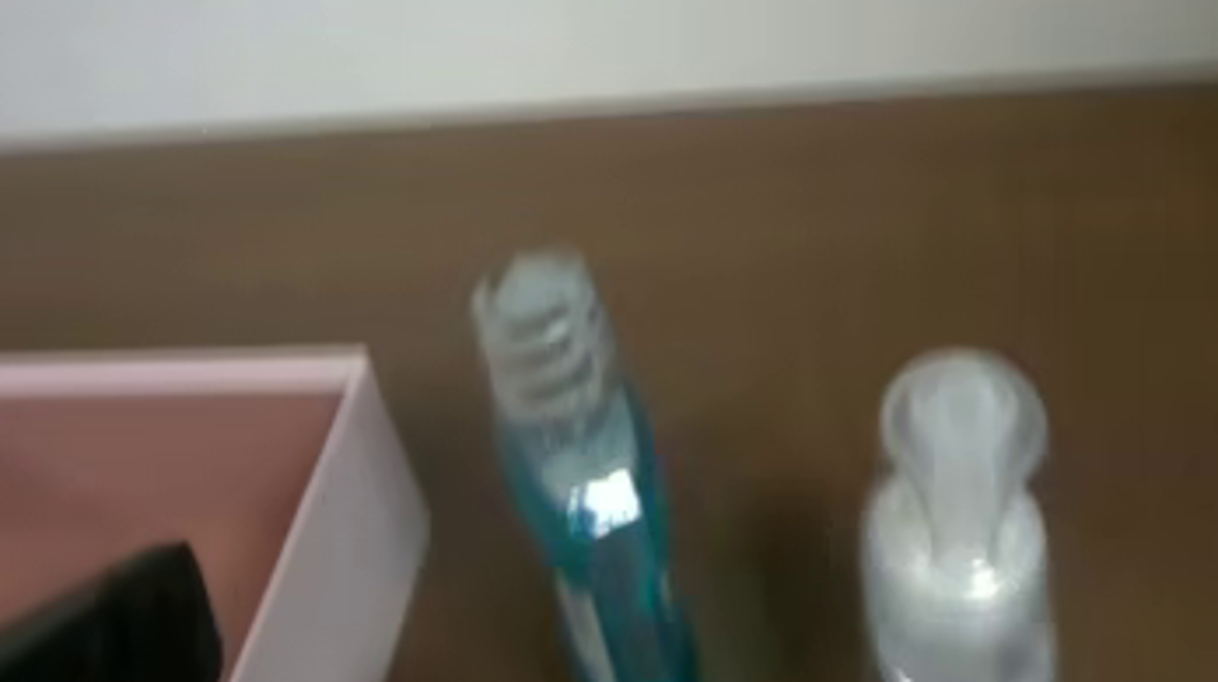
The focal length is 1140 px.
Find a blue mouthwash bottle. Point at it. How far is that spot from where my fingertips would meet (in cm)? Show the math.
Where the fingertips would meet: at (753, 602), depth ≈ 9.5 cm
Blue mouthwash bottle: at (568, 410), depth ≈ 27.6 cm
Forward = object depth - fingertip depth = 27.6 - 9.5 = 18.1 cm
Right of the fingertips ≈ -4.5 cm
Down from the fingertips ≈ 2.0 cm
Distance = √(forward² + right² + down²) = √(18.1² + (-4.5)² + 2.0²) = 18.8 cm
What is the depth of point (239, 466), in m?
0.411
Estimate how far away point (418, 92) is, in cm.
68.2
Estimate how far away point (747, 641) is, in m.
0.385
